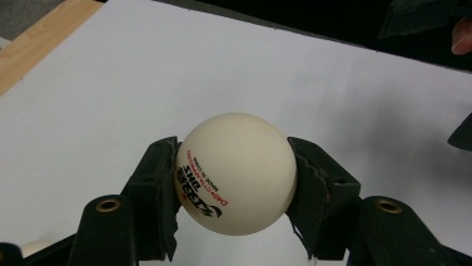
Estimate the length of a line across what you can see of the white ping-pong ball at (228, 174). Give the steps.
True size ≈ 3.8 cm
Edge pixels: (175, 174), (296, 174)
Size in the image = 296 − 175 = 121 px
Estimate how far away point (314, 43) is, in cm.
33.7
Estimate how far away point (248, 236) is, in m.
0.212
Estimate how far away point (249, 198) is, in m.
0.077
